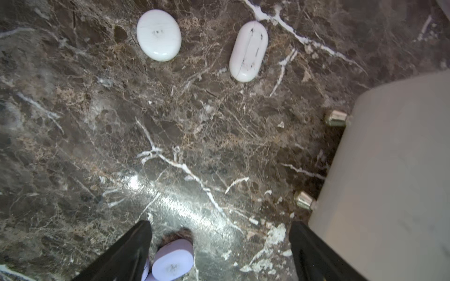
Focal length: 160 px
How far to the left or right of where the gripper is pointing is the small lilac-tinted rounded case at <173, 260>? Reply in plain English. To line the gripper up with the small lilac-tinted rounded case at <173, 260>, it needs to move 6.4 cm left.
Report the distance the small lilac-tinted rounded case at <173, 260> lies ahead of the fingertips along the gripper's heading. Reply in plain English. In the gripper's forward direction, the gap from the tips to the small lilac-tinted rounded case at <173, 260> measures 6.1 cm.
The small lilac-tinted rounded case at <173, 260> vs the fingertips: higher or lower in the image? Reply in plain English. In the image, the small lilac-tinted rounded case at <173, 260> appears lower than the fingertips.
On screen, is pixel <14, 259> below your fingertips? Yes.
